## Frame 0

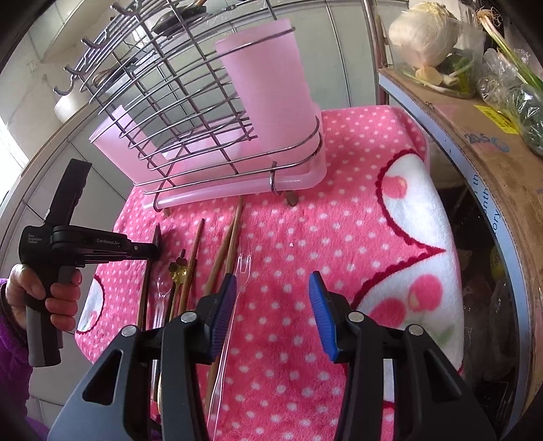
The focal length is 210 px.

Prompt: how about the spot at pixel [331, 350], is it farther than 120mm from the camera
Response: nope

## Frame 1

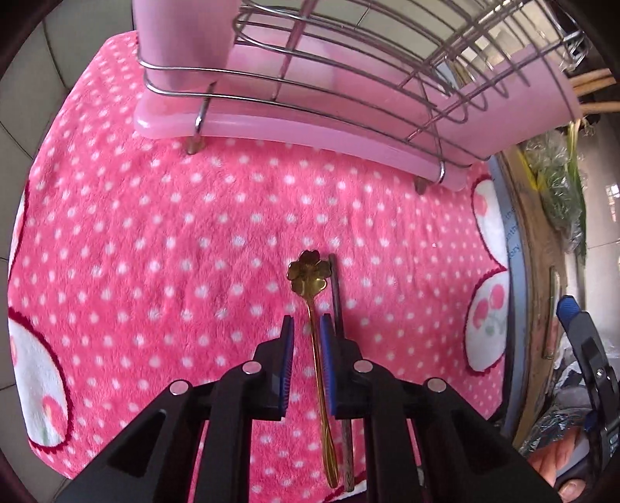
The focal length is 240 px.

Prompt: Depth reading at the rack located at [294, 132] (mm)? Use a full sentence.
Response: The range from the camera to the rack located at [294, 132] is 124mm.

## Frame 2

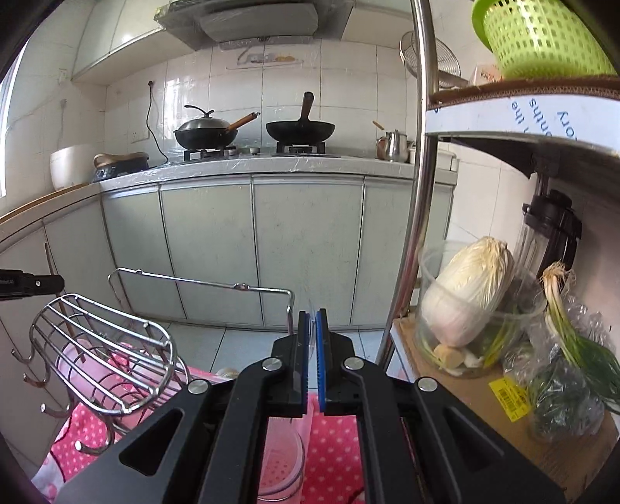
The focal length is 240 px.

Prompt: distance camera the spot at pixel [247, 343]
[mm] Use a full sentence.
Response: The distance between the lens and the spot at pixel [247, 343] is 1029mm.

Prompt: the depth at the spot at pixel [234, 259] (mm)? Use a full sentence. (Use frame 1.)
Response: The camera is separated from the spot at pixel [234, 259] by 134mm.

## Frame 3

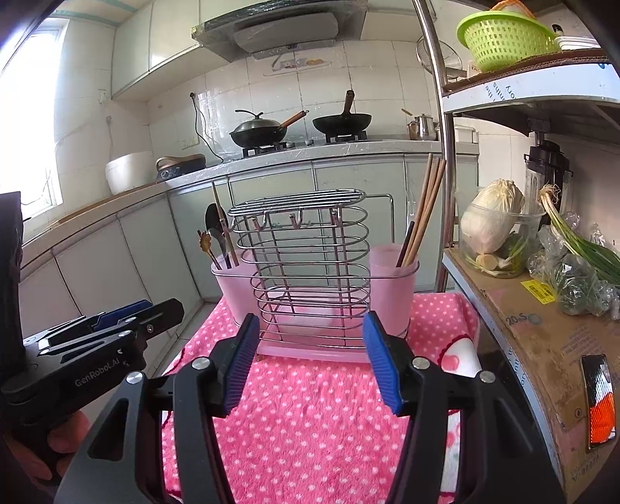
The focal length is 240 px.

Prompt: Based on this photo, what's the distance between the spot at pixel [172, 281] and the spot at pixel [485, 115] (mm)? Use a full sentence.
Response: The direct distance between the spot at pixel [172, 281] and the spot at pixel [485, 115] works out to 1412mm.

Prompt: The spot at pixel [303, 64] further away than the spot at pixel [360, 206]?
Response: yep

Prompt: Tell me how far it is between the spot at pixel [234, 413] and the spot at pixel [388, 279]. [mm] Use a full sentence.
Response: A straight line from the spot at pixel [234, 413] to the spot at pixel [388, 279] would be 269mm long.

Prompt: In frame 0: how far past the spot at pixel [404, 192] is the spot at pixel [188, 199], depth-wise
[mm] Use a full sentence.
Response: The depth offset of the spot at pixel [188, 199] relative to the spot at pixel [404, 192] is 60mm.

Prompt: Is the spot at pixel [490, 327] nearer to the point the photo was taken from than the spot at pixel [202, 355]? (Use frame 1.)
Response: nope

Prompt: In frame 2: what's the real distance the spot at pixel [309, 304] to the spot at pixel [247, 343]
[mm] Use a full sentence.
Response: The direct distance between the spot at pixel [309, 304] and the spot at pixel [247, 343] works out to 348mm.

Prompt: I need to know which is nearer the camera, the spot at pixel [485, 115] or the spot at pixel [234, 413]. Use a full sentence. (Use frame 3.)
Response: For the spot at pixel [485, 115] versus the spot at pixel [234, 413], closer to the camera is the spot at pixel [234, 413].

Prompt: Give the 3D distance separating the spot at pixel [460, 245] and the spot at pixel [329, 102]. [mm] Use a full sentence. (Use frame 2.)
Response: The straight-line distance between the spot at pixel [460, 245] and the spot at pixel [329, 102] is 1158mm.

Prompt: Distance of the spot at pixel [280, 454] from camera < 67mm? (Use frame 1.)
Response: nope

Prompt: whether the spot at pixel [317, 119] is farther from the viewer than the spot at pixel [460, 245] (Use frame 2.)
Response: yep

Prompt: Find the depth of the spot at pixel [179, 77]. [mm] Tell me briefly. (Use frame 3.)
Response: The spot at pixel [179, 77] sits 1157mm from the camera.

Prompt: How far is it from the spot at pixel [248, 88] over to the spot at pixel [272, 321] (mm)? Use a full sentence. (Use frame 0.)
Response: The actual distance between the spot at pixel [248, 88] and the spot at pixel [272, 321] is close to 183mm.

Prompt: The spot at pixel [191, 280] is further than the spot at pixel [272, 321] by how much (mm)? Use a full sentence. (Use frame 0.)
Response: Relative to the spot at pixel [272, 321], the spot at pixel [191, 280] is further back by 44mm.

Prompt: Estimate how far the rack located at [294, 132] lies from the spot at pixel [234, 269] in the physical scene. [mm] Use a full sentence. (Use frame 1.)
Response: Measured in 3D, the distance from the spot at pixel [234, 269] to the rack located at [294, 132] is 87mm.

